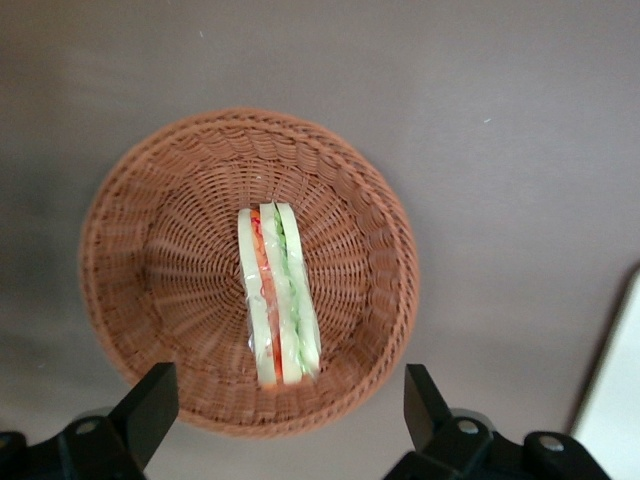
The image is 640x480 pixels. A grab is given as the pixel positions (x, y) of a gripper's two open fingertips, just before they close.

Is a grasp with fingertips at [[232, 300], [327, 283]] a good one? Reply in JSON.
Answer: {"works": true}

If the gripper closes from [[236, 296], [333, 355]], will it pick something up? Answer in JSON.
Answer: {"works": true}

